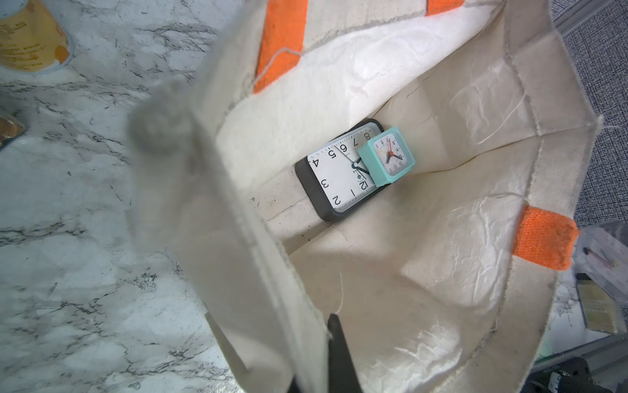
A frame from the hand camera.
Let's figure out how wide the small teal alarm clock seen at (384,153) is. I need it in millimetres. 67 mm.
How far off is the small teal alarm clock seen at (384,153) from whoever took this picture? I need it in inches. 11.7 in.
